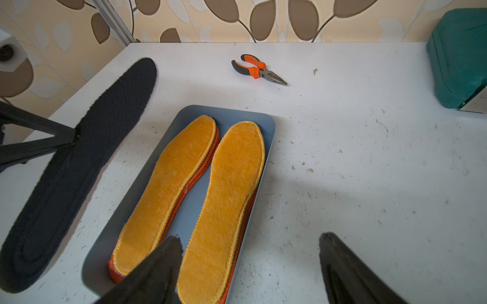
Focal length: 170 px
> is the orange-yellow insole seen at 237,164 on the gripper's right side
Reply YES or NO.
NO.
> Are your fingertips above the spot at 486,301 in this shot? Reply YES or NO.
YES.
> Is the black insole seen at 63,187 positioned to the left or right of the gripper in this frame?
left
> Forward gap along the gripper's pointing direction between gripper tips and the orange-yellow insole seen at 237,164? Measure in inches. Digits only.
6.0
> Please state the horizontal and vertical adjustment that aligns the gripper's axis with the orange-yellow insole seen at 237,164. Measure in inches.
0.6 left; 1.7 down
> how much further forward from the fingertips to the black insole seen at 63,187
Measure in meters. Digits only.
0.065
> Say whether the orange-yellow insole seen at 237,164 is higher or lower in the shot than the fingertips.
Higher.
